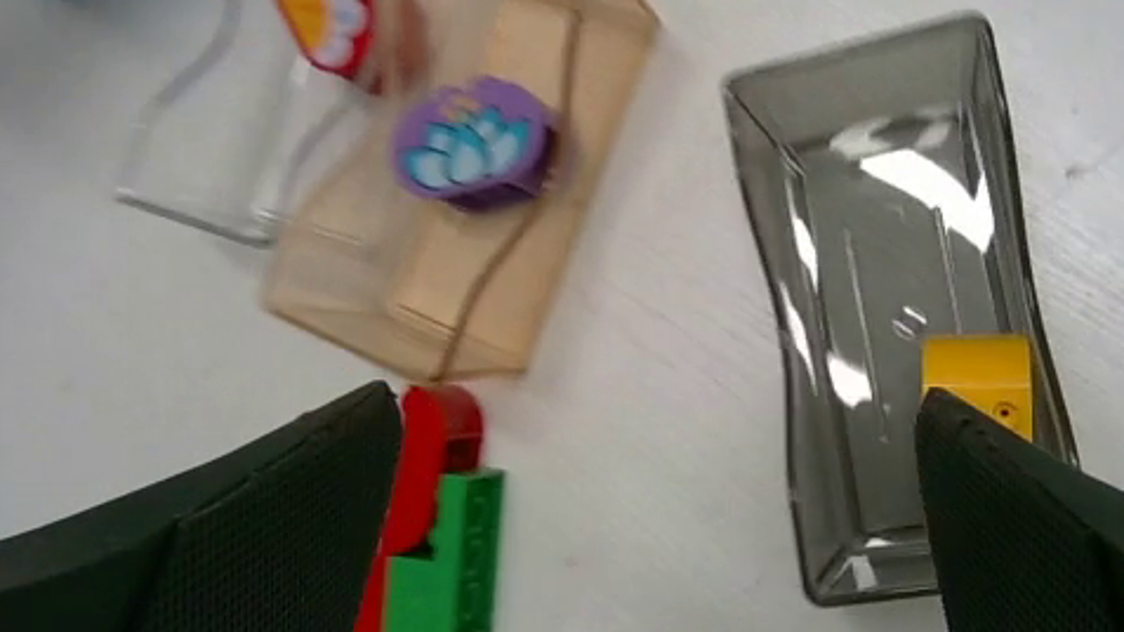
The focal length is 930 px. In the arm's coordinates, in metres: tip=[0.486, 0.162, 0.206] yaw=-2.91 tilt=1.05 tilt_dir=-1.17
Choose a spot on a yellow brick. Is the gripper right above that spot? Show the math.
Yellow brick: at (979, 376)
Where the gripper would land: (822, 422)
Offset right in the image ≈ 0.051 m
Offset up in the image ≈ 0.014 m
Image right, in the arm's axes = (cos(yaw), sin(yaw)) = (cos(-2.91), sin(-2.91)) = (-0.973, -0.230)
Image up, in the arm's axes = (-sin(yaw), cos(yaw)) = (0.230, -0.973)
Move = offset right * image right + offset up * image up = 0.051 * (-0.973, -0.230) + 0.014 * (0.230, -0.973) = (-0.046, -0.025) m
New position = tip + move = (0.486, 0.162) + (-0.046, -0.025) = (0.440, 0.137) m
Distance to move = sqrt((-0.046)^2 + (-0.025)^2) = 0.052 m
Lined up (within 0.02 m)? 0.052 >= 0.02, so no
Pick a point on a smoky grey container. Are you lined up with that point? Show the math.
Smoky grey container: at (894, 293)
Where the gripper would land: (822, 422)
Offset right in the image ≈ 0.025 m
Offset up in the image ≈ 0.045 m
Image right, in the arm's axes = (cos(yaw), sin(yaw)) = (cos(-2.91), sin(-2.91)) = (-0.973, -0.230)
Image up, in the arm's axes = (-sin(yaw), cos(yaw)) = (0.230, -0.973)
Move = offset right * image right + offset up * image up = 0.025 * (-0.973, -0.230) + 0.045 * (0.230, -0.973) = (-0.014, -0.050) m
New position = tip + move = (0.486, 0.162) + (-0.014, -0.050) = (0.472, 0.112) m
Distance to move = sqrt((-0.014)^2 + (-0.050)^2) = 0.052 m
Lined up (within 0.02 m)? 0.052 >= 0.02, so no
